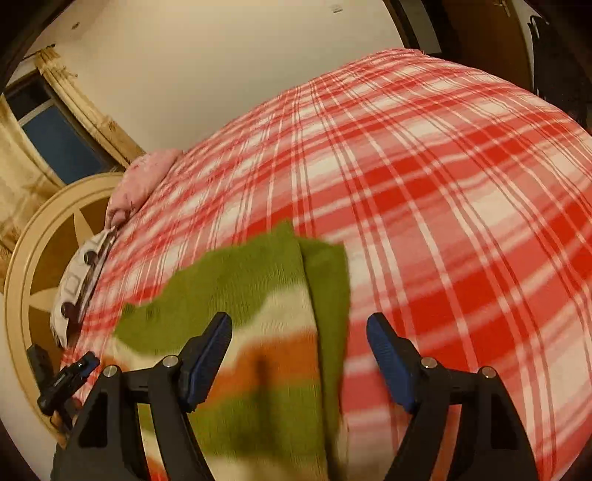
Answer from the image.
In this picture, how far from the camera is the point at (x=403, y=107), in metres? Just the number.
0.314
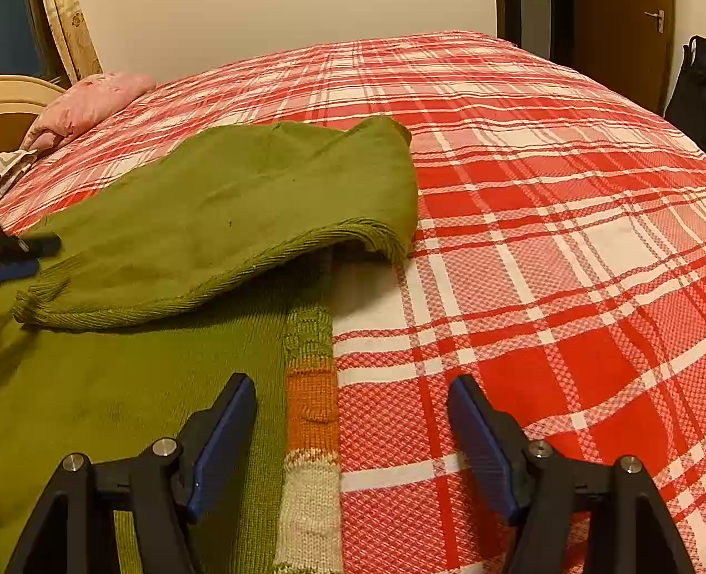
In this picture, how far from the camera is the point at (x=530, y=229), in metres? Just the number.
0.178
